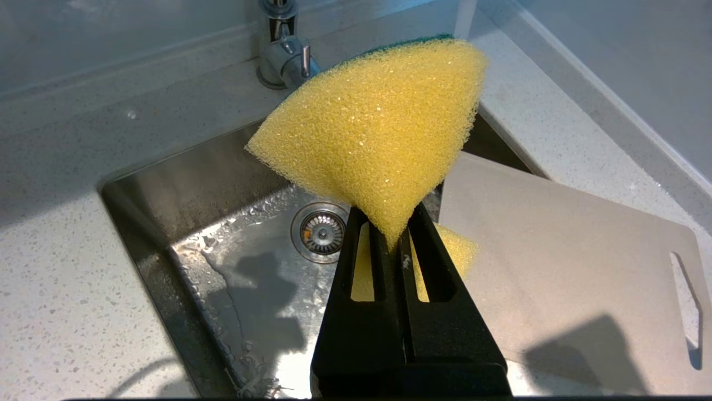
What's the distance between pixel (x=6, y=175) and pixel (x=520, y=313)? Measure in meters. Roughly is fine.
0.55
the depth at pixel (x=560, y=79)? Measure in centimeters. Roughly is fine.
52
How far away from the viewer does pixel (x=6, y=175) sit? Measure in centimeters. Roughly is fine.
37
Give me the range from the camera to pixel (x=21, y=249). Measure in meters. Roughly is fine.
0.34
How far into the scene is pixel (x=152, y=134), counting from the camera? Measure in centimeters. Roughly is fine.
41
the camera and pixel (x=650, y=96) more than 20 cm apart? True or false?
true
